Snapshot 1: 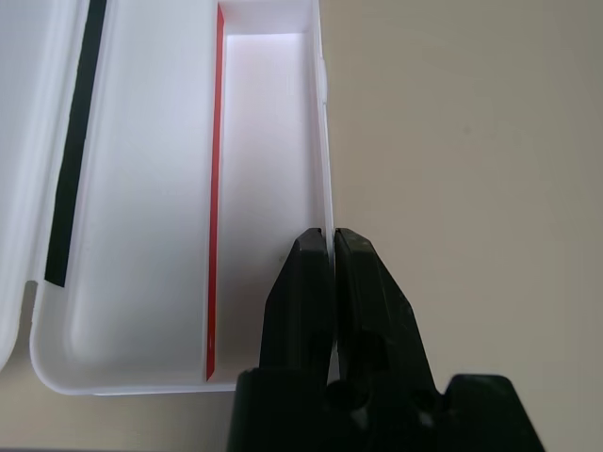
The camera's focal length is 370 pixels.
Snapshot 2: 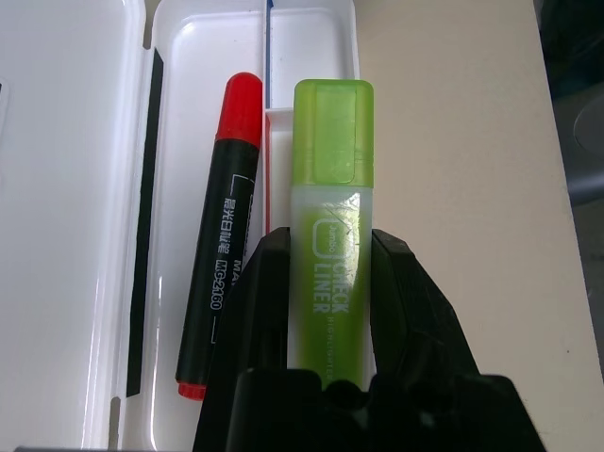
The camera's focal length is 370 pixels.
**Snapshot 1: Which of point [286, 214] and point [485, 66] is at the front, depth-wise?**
That's point [286, 214].

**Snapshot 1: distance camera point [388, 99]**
The depth is 5.5 in.

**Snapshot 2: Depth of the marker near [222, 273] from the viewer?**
About 5.2 in.

